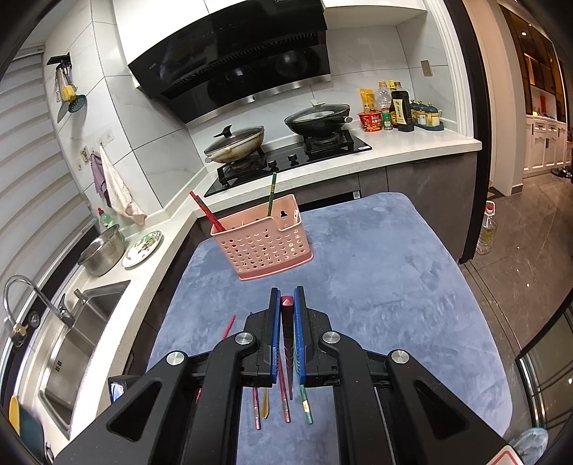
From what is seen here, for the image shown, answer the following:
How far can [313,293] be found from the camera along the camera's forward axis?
0.431 metres

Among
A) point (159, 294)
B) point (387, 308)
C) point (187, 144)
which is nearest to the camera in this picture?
point (387, 308)

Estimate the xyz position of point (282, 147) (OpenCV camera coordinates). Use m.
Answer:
(-0.030, -0.538, 1.213)

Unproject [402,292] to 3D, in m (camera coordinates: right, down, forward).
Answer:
(0.210, 0.095, 0.362)

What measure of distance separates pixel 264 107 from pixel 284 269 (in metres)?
1.051

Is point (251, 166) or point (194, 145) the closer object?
point (251, 166)

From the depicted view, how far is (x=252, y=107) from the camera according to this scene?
1.119 m

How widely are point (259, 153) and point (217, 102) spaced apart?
39.6cm

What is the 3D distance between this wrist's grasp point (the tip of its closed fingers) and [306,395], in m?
0.248

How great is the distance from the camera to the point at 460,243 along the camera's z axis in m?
0.991

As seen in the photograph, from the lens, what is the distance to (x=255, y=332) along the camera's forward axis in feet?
0.279

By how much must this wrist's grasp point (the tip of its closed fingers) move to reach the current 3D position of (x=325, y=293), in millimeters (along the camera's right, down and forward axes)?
(72, 67, 293)

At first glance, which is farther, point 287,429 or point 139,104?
point 139,104

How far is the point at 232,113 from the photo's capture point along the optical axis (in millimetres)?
1136

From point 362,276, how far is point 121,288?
70.9 centimetres

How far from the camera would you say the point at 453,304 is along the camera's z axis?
297mm

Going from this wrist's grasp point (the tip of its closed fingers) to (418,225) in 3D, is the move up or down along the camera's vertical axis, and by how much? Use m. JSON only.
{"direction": "up", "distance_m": 0.074}

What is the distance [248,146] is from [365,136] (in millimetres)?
587

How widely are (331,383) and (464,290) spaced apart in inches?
15.57

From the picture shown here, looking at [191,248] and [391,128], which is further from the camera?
[391,128]

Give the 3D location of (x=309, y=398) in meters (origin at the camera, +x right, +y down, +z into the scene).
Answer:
(0.033, 0.237, 0.271)

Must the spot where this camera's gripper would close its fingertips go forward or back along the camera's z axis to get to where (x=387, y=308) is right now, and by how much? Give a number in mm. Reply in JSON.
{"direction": "forward", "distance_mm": 219}

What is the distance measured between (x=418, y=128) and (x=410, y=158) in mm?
411

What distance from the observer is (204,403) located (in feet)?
0.144

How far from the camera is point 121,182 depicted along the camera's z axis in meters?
0.752

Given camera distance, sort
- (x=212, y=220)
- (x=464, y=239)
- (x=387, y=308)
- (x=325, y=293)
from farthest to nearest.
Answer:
(x=464, y=239), (x=212, y=220), (x=325, y=293), (x=387, y=308)

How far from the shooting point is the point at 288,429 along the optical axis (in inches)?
9.32
